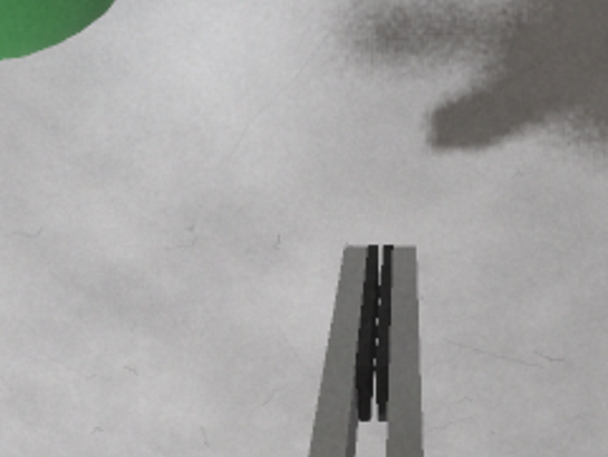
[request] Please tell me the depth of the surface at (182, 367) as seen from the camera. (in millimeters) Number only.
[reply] 212
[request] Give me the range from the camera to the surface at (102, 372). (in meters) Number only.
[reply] 0.219
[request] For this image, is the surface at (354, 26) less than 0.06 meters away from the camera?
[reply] Nope
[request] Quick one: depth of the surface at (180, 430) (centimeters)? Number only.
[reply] 23.6
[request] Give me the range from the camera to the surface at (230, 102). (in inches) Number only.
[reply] 5.6
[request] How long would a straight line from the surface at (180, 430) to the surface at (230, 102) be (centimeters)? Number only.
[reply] 14.8
